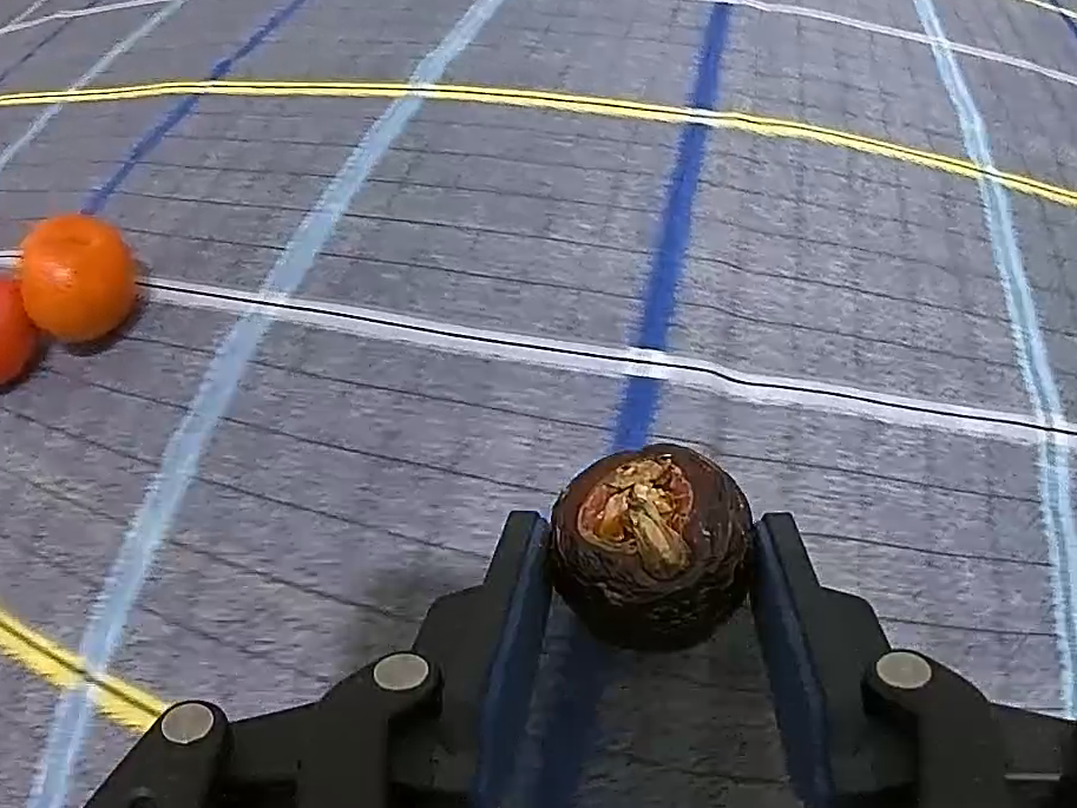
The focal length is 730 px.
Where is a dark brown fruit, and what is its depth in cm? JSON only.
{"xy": [649, 546], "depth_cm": 10.4}
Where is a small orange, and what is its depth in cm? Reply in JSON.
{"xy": [78, 275], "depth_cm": 15.0}
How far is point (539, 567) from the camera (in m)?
0.106
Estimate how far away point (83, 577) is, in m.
0.124
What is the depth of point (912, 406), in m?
0.167
